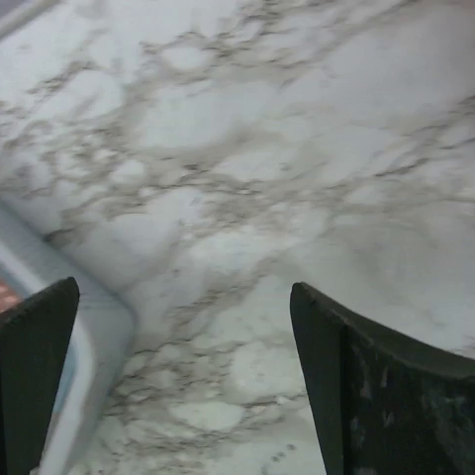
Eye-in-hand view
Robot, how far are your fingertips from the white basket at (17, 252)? Roughly 22.5 centimeters.
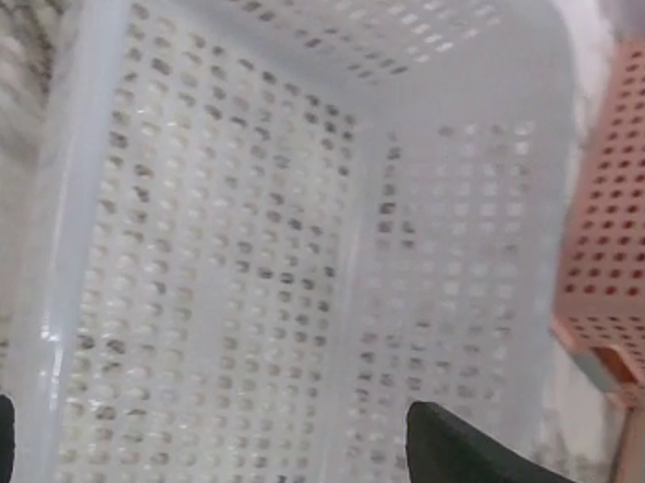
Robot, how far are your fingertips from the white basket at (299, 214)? Roughly 25.4 centimeters.
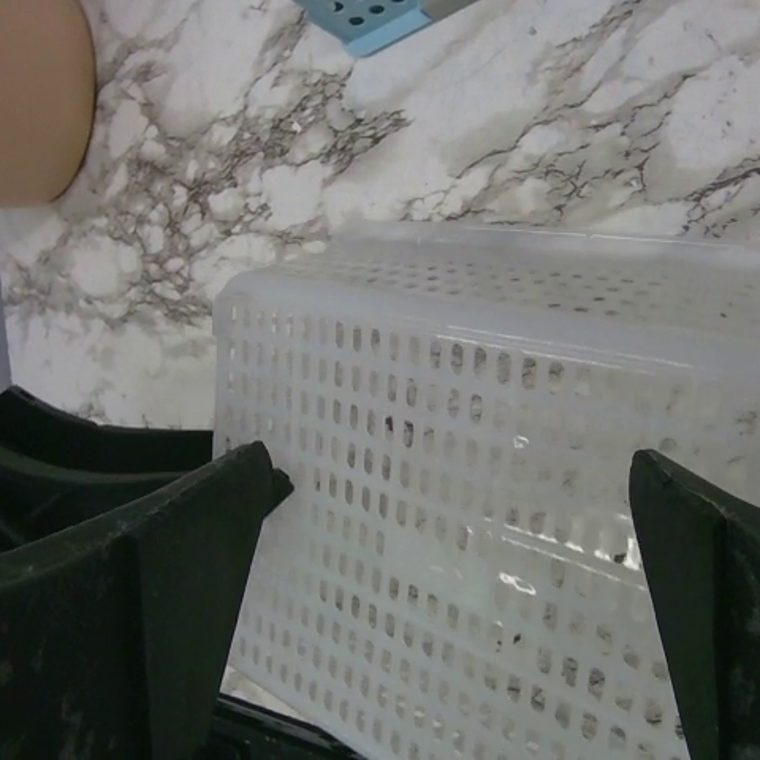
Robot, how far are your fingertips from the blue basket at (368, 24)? Roughly 29.3 centimeters.
